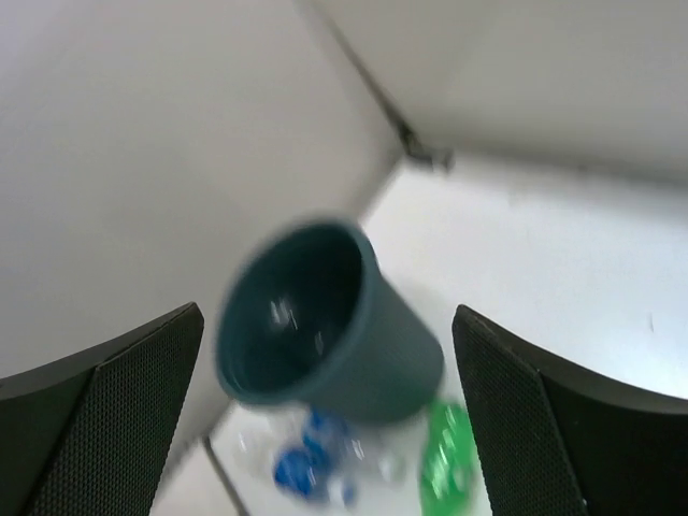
The lateral move that lines the hand up with the green bottle at (447, 473) is 12.3 cm to the right.
Moving straight along its axis, the tool tip reaches the level of the green bottle at (447, 473) after 3.4 cm.
